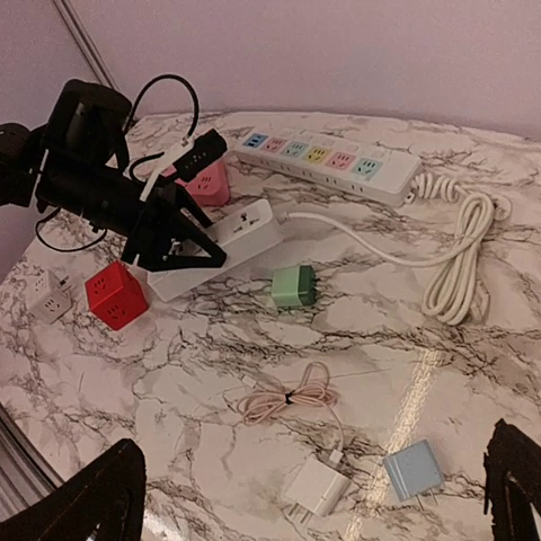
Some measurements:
Which direction, left or right as seen by the camera, moves the red cube socket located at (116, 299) horizontally farther from the long white power strip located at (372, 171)?
left
If the gripper moved right, as seen from its wrist camera, would that carry it toward the red cube socket?
no
Would lifting the long white power strip straight up in the picture leave it on the right side of the image?
yes
If y increases upward from the bottom of the image, is the y of the plug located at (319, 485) minus the y of the red cube socket negative or positive?
negative
